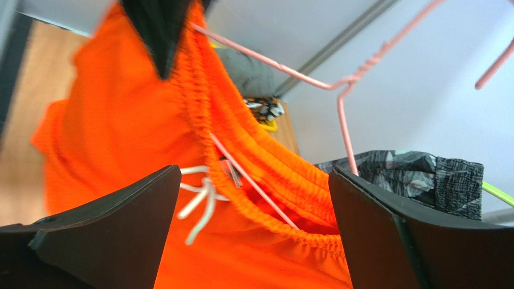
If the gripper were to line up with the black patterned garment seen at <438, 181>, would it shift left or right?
right
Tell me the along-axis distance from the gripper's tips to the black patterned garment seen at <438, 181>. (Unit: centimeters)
7
